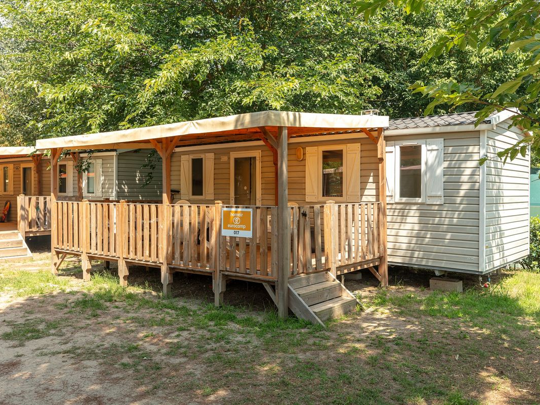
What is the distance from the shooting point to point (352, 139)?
9.29m

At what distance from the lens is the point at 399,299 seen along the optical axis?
7735 mm

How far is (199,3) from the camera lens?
12686 mm

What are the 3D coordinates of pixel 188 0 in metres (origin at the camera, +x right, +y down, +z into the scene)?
(-2.10, -5.19, 12.33)

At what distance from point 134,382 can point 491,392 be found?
327 cm

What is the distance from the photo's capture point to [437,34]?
14966 millimetres

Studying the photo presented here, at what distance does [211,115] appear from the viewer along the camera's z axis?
11.4 metres

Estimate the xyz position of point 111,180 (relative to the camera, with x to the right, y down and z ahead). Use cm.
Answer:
(-513, -71, 1558)

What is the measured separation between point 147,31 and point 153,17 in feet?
2.44

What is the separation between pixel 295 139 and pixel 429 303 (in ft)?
14.2

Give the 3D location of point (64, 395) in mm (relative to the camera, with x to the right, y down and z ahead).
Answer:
(-1817, 1704, 4251)

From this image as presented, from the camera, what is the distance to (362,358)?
16.8ft

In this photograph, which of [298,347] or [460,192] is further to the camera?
[460,192]

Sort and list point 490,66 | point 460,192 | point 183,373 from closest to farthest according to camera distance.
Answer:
point 183,373 < point 460,192 < point 490,66

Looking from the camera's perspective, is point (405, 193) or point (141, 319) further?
point (405, 193)

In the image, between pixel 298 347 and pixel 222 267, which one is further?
pixel 222 267

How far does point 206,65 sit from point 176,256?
4837 millimetres

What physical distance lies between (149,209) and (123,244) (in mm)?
763

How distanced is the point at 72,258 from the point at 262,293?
260 inches

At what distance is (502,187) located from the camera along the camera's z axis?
8.88m

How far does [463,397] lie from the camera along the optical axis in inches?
162

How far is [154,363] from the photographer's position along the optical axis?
199 inches

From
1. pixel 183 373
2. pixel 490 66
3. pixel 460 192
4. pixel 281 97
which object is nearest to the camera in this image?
pixel 183 373
